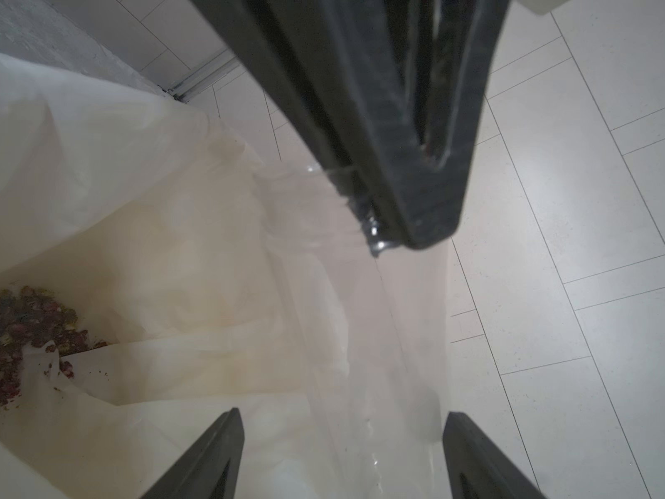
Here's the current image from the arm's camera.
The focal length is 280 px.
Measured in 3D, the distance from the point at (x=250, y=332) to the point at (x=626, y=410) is 500 millimeters.
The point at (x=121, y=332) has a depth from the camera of 311 millimeters.
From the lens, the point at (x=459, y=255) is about 445 millimeters away.
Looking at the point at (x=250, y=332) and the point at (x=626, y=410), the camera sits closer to the point at (x=250, y=332).
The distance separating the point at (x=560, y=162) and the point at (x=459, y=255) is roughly 191 millimeters.
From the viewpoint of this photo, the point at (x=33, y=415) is 238 millimeters away.
